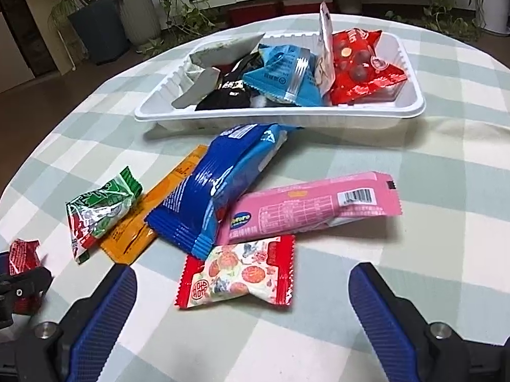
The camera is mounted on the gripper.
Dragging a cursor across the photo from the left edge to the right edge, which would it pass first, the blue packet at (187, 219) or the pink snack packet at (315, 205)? the blue packet
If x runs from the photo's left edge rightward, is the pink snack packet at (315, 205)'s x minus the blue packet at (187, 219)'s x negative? no
